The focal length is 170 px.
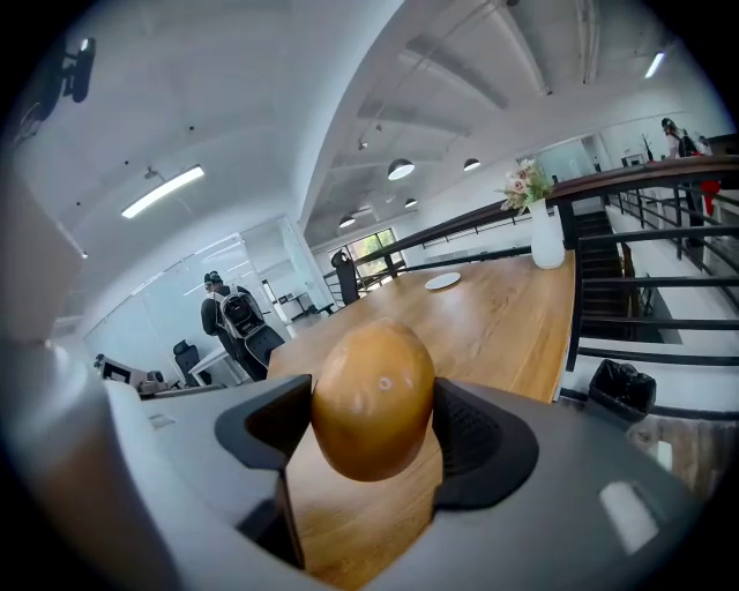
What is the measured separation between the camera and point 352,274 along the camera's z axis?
69.00 inches

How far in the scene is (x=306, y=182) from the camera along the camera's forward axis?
2057 mm

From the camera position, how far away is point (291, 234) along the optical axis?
3114 millimetres

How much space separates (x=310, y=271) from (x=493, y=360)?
11.092 feet

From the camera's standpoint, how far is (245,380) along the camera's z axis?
8.654 feet

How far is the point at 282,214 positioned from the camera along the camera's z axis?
298.4cm

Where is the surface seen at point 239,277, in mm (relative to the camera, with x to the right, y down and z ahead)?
(-2357, -287, 2698)

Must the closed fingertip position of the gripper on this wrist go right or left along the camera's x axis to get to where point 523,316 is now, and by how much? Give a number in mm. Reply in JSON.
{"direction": "right", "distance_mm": 340}

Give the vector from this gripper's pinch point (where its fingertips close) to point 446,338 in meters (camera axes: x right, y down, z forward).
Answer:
(0.183, 0.053, 0.278)

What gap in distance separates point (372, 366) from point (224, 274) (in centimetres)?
363.0

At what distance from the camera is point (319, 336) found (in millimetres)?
780

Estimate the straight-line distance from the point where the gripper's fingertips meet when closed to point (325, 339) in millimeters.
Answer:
653

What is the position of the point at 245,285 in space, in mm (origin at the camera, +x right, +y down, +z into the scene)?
(-2257, -142, 2744)

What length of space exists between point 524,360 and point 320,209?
687.8cm

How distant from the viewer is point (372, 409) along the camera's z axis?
68mm

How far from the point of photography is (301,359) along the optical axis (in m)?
0.618

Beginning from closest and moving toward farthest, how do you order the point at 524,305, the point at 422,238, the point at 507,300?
the point at 524,305 → the point at 507,300 → the point at 422,238

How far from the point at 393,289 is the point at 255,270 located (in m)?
2.908

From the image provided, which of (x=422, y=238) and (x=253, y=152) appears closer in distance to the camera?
(x=422, y=238)

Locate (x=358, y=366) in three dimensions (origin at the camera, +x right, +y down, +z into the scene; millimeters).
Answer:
(-6, 35, 80)

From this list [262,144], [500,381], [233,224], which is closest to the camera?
[500,381]

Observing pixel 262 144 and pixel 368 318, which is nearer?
pixel 368 318

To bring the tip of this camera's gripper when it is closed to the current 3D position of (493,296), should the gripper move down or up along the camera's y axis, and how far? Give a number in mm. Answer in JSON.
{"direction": "up", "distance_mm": 46}

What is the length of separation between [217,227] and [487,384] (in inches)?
155.70

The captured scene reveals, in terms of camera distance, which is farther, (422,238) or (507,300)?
(422,238)

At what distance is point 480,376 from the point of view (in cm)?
24.6

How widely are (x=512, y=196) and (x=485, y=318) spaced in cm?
38.1
